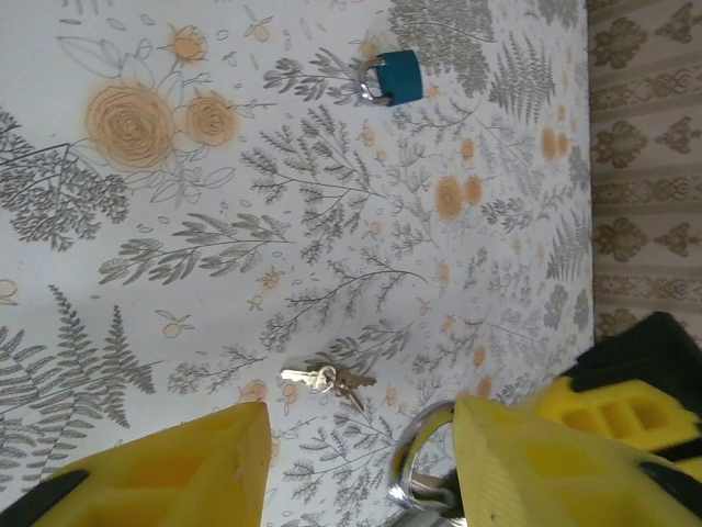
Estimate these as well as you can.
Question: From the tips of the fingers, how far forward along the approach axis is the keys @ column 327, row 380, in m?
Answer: approximately 0.160 m

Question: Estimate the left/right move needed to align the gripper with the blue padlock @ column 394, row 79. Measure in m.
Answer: 0.026 m right

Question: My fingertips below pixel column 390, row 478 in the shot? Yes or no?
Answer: no

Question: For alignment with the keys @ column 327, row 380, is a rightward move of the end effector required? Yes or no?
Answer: no

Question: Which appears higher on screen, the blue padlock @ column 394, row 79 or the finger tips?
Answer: the blue padlock @ column 394, row 79

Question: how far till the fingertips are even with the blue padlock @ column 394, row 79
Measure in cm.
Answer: approximately 26.9 cm

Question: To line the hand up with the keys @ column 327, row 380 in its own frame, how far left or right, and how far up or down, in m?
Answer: 0.021 m left, 0.128 m down

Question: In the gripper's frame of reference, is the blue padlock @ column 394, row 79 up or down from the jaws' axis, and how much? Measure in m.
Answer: 0.057 m up

